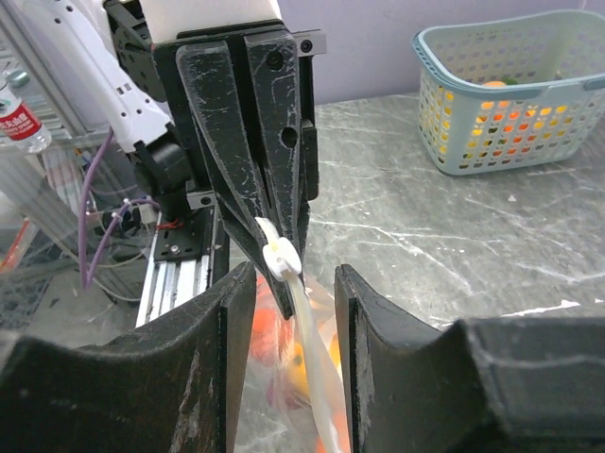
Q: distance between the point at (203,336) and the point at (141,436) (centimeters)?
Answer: The distance separating the point at (203,336) and the point at (141,436) is roughly 2.4 centimeters.
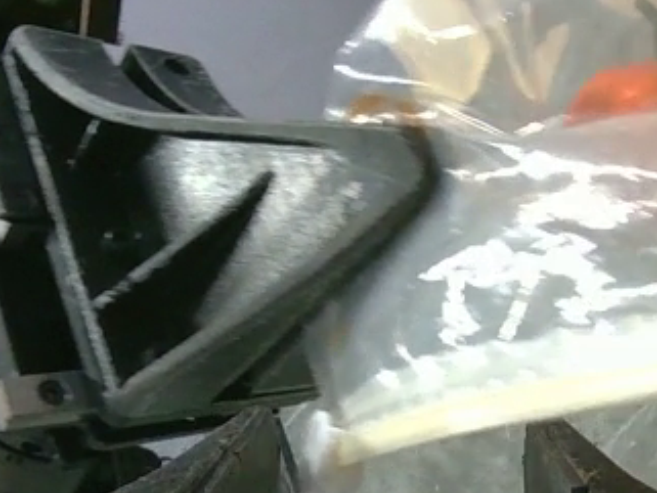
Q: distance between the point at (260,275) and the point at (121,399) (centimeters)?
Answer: The distance separating the point at (260,275) and the point at (121,399) is roughly 3.9 centimeters.
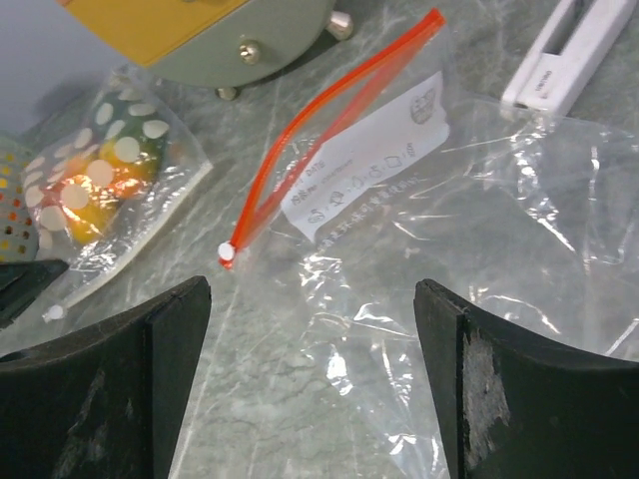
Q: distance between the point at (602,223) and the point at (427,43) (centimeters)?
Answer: The distance separating the point at (602,223) and the point at (427,43) is roughly 15.7 centimeters.
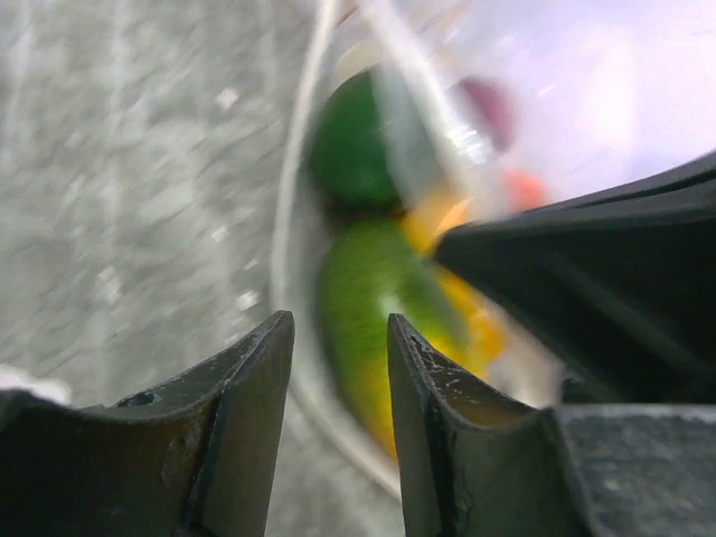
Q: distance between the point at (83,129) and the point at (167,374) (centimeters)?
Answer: The distance separating the point at (83,129) and the point at (167,374) is roughly 8.8 centimeters.
